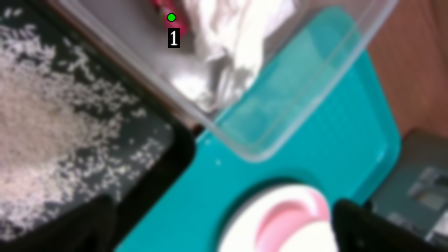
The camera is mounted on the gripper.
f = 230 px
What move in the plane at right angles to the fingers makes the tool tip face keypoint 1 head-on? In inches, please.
left by 1.5in, up by 2.8in
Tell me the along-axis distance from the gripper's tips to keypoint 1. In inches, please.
4.6in
